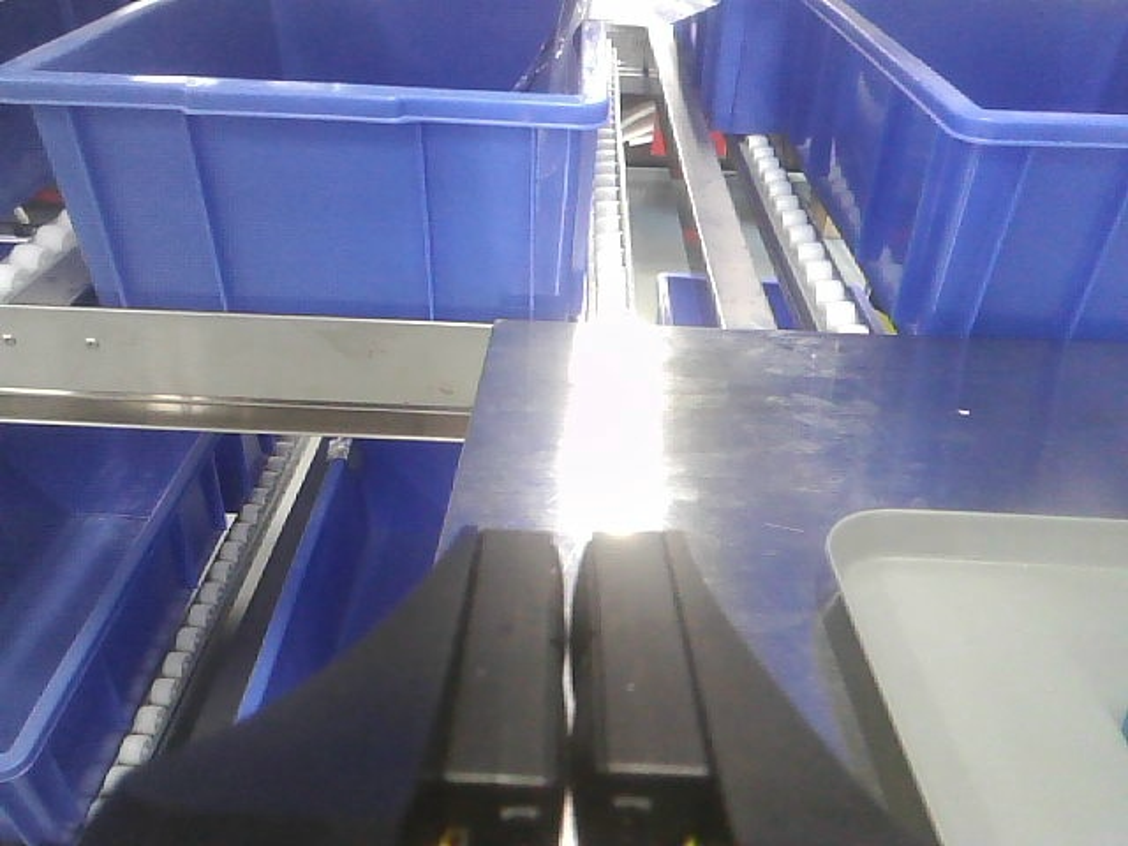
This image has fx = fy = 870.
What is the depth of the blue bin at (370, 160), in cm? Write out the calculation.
Real size ≈ 31.9 cm
Edge pixels: (51, 160), (593, 160)
Apparent size = 593 - 51 = 542 px
Depth = focal length * real size / apparent size = 870 * 31.9 / 542 = 51.2 cm
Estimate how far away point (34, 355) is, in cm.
59.1
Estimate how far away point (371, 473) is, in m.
1.105
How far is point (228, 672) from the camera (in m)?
1.009
